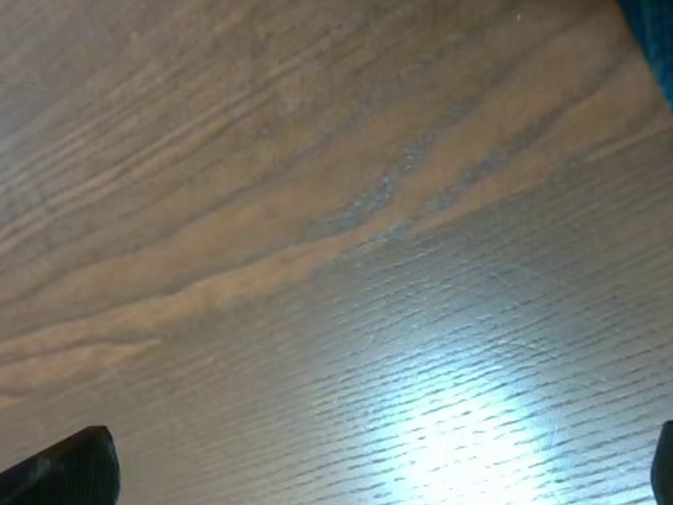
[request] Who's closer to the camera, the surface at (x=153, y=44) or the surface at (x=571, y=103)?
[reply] surface at (x=571, y=103)
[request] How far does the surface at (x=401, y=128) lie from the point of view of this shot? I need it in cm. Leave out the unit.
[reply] 22.2
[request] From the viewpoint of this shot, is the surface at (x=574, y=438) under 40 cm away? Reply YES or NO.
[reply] YES.
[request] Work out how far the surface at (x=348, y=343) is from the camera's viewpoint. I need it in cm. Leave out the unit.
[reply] 24.7
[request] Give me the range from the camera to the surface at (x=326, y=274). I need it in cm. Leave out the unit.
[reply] 24.4
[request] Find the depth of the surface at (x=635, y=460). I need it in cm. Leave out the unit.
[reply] 21.2
